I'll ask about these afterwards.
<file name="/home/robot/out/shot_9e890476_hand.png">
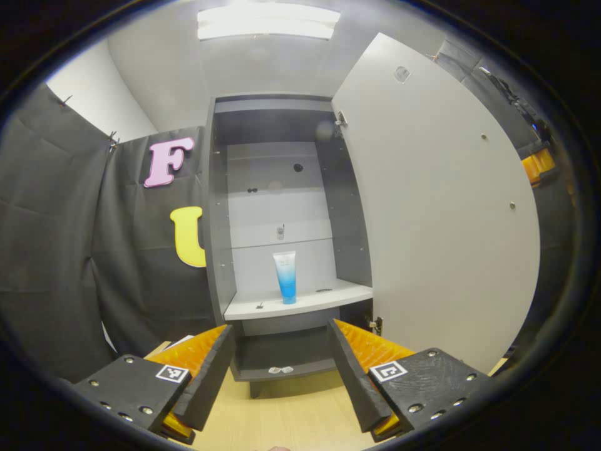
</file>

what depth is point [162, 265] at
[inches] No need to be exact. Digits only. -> 29
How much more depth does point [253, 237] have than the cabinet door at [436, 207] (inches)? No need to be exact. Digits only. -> 18
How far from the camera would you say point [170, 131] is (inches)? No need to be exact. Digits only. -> 37
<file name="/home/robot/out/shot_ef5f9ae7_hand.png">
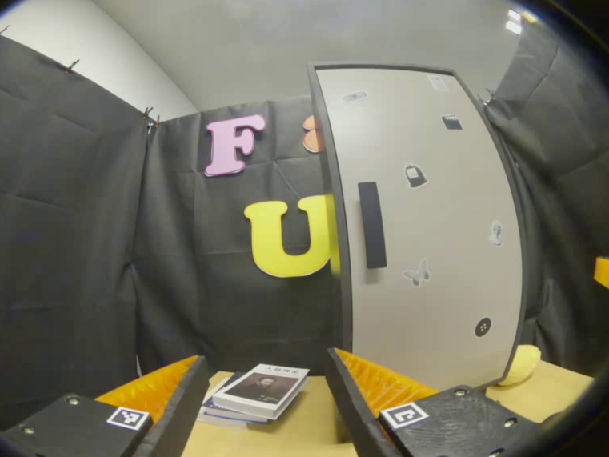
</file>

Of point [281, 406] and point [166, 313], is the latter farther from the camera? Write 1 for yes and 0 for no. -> 1
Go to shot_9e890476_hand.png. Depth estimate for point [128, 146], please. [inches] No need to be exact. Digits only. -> 32
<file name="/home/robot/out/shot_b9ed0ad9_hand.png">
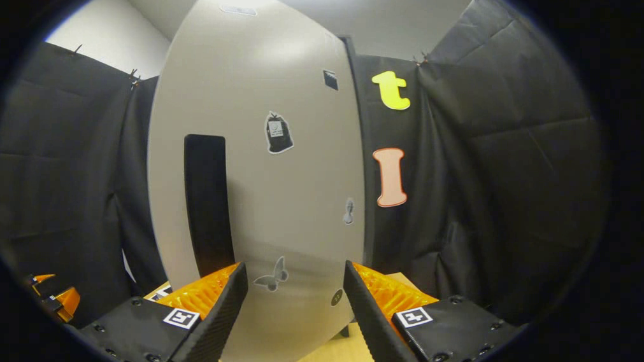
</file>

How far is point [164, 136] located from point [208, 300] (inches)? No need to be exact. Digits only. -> 5
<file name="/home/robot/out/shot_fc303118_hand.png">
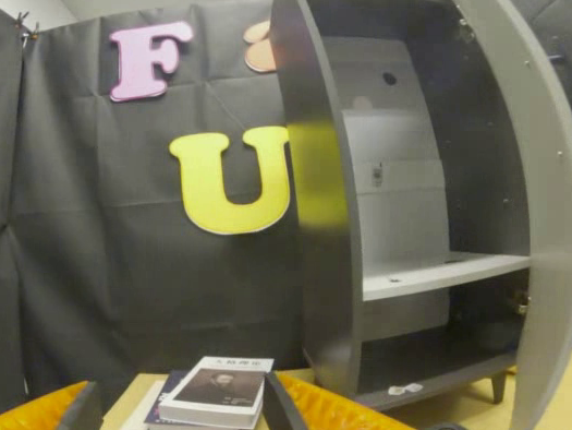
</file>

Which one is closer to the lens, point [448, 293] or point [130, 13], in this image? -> point [448, 293]
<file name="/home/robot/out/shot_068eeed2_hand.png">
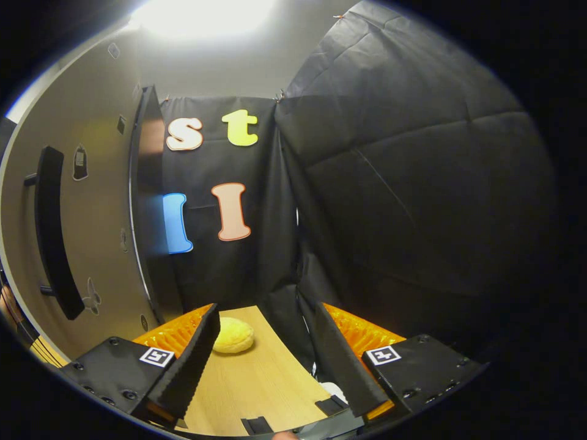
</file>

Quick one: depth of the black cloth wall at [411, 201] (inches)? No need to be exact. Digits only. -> 16
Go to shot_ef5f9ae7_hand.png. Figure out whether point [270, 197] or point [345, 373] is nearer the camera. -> point [345, 373]
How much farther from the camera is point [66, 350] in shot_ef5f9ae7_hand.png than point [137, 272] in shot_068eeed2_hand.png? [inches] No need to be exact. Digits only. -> 6
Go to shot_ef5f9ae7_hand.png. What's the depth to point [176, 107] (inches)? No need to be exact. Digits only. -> 74
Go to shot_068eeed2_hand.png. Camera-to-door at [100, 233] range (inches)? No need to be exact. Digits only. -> 8
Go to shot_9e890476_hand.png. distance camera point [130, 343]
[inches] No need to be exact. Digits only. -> 22
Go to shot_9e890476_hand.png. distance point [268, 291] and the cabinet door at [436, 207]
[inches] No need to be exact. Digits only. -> 22
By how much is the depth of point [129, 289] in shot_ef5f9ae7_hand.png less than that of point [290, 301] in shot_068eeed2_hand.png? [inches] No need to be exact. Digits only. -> 8
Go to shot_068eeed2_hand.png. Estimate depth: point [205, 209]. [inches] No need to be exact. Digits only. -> 35
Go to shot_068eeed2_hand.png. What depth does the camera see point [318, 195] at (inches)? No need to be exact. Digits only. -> 31
